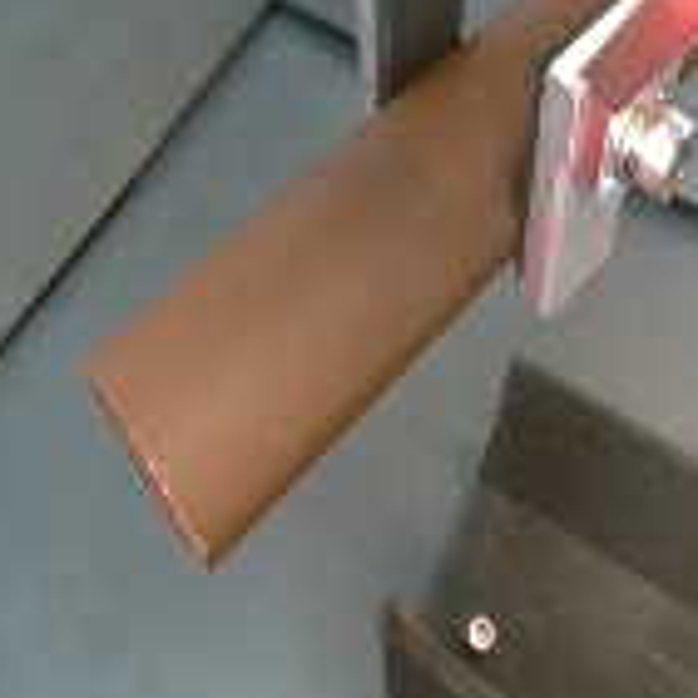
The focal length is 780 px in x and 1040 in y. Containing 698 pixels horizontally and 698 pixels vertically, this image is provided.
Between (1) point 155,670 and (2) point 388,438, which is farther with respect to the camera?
(2) point 388,438

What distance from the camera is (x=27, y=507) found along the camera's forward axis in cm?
32.9

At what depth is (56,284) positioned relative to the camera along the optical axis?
0.377 meters

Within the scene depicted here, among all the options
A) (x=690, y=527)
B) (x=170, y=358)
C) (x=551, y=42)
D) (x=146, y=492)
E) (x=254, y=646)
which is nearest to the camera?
(x=170, y=358)

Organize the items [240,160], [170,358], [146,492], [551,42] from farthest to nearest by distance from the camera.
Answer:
[240,160]
[146,492]
[551,42]
[170,358]

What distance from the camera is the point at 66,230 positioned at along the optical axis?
0.376 m

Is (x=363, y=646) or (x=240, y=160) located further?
(x=240, y=160)

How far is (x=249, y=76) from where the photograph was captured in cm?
43.1

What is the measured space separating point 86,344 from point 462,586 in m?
0.187

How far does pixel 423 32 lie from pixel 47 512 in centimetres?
24.4

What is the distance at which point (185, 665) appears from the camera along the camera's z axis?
29.6 centimetres

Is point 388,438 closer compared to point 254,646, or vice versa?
point 254,646

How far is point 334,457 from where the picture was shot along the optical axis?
327mm

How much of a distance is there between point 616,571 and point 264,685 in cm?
13.6

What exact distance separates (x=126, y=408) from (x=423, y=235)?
5.1cm

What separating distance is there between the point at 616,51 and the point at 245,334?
0.210ft

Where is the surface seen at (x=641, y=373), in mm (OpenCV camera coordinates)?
(130, 8, 333)

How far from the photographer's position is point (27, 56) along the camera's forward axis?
36.7 cm

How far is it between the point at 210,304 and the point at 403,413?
218mm

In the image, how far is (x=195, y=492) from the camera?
0.374ft

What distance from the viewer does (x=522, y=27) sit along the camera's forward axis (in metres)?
0.148

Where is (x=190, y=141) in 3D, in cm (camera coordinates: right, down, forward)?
(-8.1, -8.1, 41.2)

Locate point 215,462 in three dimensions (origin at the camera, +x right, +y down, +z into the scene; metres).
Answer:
(-0.019, 0.012, 0.115)
